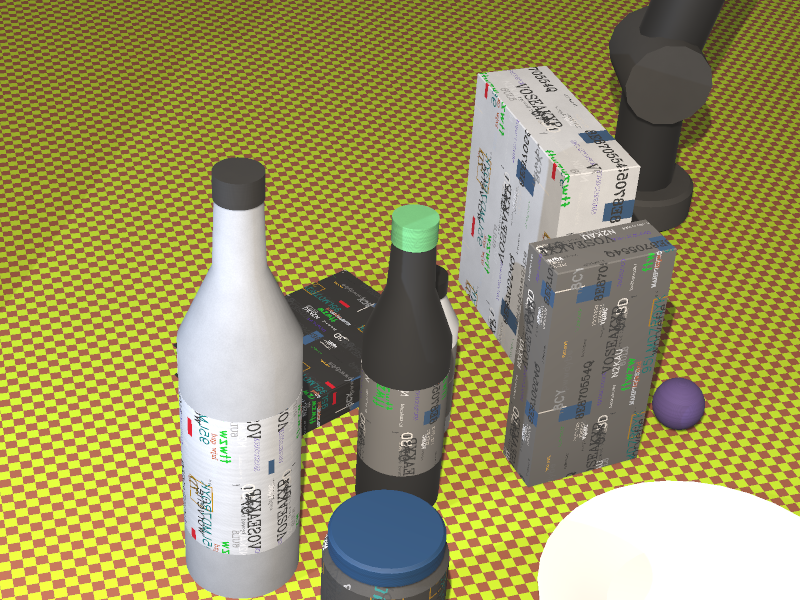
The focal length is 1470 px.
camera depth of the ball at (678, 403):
43.4 inches
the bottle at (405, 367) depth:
37.6 inches
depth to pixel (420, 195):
54.8 inches
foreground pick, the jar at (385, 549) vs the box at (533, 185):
the jar
